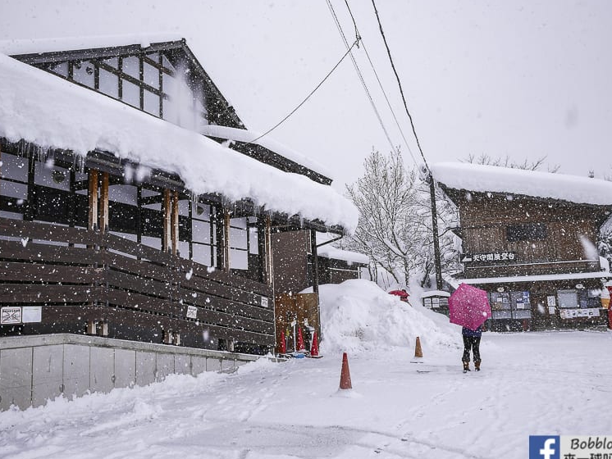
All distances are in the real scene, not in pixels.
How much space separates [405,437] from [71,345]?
16.6ft

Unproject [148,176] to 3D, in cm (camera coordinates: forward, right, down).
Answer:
(899, -286, -96)

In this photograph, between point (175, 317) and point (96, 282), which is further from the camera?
point (175, 317)

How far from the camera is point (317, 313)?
14.9 m

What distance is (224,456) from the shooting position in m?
4.41

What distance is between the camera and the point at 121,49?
511 inches

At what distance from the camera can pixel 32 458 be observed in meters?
4.49

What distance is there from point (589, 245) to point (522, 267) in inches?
141

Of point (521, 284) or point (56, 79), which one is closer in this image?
point (56, 79)

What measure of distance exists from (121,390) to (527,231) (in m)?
24.1

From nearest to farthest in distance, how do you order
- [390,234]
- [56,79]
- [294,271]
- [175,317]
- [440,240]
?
1. [56,79]
2. [175,317]
3. [294,271]
4. [390,234]
5. [440,240]

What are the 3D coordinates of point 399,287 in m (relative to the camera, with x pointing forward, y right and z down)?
(36.18, 6.89, 4.24)

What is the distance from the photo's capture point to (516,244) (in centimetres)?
2655

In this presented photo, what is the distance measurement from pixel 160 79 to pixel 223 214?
5.68 m

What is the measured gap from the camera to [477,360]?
30.7 feet

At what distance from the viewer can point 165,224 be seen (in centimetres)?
1010

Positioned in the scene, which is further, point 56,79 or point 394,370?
point 394,370

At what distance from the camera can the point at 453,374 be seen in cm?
904

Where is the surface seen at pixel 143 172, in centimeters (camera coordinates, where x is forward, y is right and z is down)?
(886, -291, -102)

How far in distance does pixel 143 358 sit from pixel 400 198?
1050 inches

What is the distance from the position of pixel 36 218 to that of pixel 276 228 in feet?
24.9

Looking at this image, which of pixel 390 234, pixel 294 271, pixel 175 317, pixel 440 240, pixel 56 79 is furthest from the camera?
pixel 440 240

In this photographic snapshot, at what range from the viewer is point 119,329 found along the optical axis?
10.3 metres
